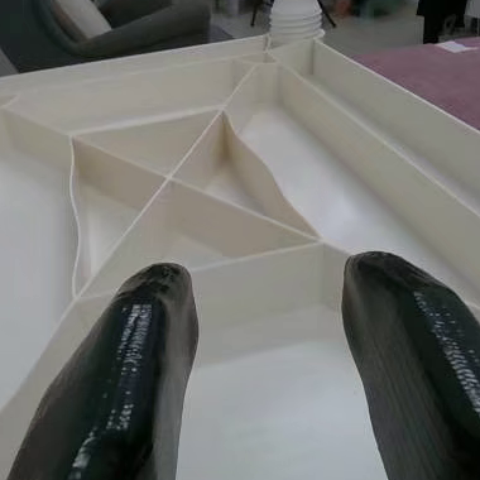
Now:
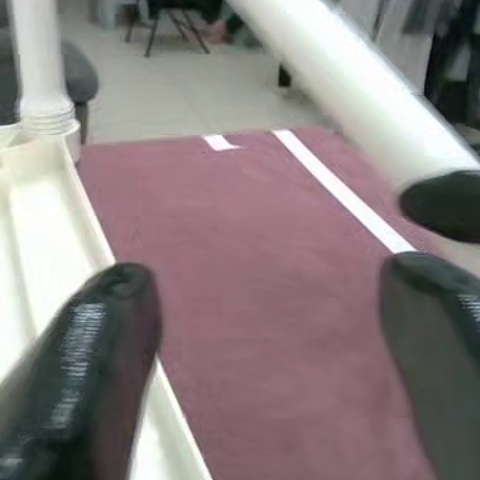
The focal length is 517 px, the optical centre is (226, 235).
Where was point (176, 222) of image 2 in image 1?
[451, 107]
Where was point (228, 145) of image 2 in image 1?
[465, 48]
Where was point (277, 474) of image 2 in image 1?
out of view
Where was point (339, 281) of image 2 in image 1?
out of view
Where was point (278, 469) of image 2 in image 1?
out of view
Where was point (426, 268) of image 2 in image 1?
on the gripper
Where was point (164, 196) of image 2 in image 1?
[425, 89]
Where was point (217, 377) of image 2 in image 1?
out of view
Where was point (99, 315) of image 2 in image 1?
on the gripper
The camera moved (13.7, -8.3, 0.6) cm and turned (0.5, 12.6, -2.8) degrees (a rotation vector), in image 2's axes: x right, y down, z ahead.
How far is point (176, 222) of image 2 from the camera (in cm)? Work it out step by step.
Match in image 1: (451, 107)
Lens distortion: small
Corrected for the turn = (451, 107) rotated by (-0.5, -12.6, 2.8) degrees = (331, 128)
Shift in x = 331 - 176 = 155 px
Pixels from centre = 331 - 226 = 105 px
Depth = (focal length × move right - pixels from centre × move ahead) / shift = (517 × 13.7 - 105 × 0.6) / 155 = (7082.9 - 63) / 155 = 7019.9 / 155 = 45.3 cm
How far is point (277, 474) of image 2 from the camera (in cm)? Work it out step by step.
Match in image 1: out of view, so can't triangulate
Estimated depth ≈ 26.3 cm
